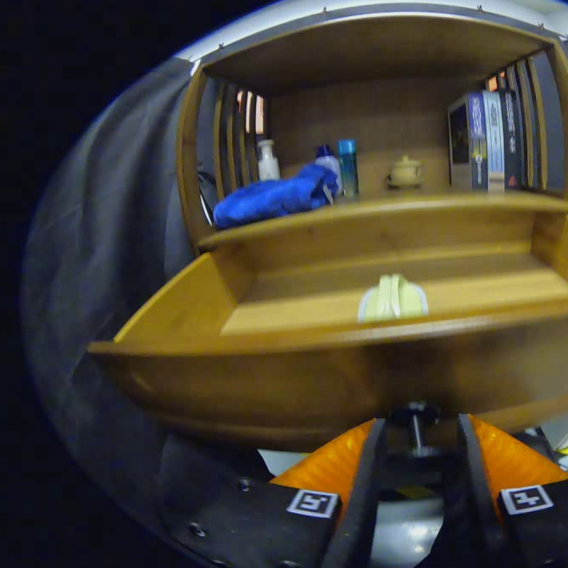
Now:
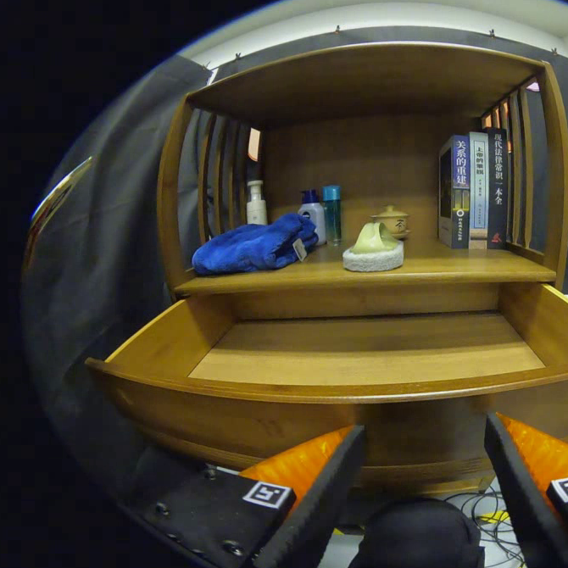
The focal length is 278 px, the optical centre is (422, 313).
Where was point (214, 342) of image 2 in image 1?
[240, 299]
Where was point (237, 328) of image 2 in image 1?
[262, 283]
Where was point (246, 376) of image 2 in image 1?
[288, 320]
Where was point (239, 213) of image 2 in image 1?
[251, 173]
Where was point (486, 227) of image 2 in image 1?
[502, 171]
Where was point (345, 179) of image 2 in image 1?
[356, 136]
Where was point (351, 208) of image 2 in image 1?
[365, 161]
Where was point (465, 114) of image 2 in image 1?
[471, 77]
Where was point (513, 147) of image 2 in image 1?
[523, 105]
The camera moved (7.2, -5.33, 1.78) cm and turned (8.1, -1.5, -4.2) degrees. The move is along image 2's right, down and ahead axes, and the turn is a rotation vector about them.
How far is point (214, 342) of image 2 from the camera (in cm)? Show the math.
In image 1: (240, 299)
Lens distortion: too large to triangulate
Depth by eye ≈ 38.9 cm
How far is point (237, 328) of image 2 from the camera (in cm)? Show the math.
In image 1: (262, 283)
Lens distortion: too large to triangulate
Depth by eye ≈ 44.3 cm
